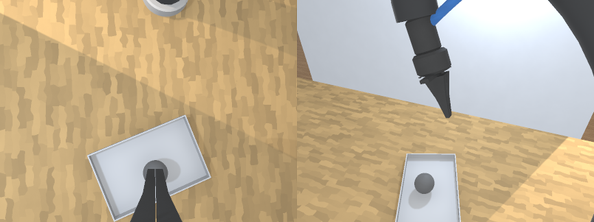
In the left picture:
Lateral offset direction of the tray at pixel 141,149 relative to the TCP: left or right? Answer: Left.
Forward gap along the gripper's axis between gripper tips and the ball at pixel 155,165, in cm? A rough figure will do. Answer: About 14 cm.
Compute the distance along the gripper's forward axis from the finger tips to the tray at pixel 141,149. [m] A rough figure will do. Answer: About 0.18 m.
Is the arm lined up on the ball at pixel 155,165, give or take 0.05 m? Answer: No.
